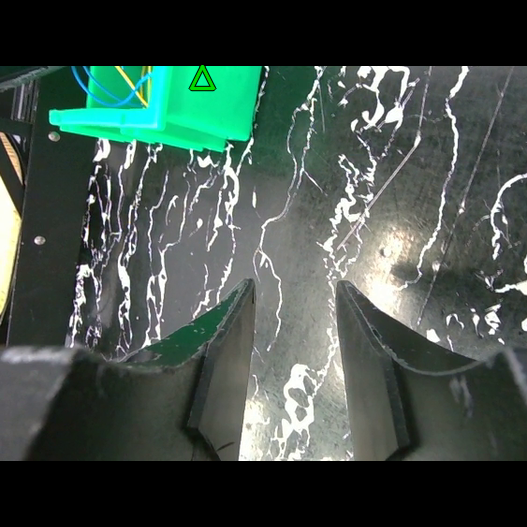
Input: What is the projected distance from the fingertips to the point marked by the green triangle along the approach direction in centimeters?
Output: 12.4 cm
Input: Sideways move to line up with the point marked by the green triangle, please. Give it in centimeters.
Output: 5.3 cm left
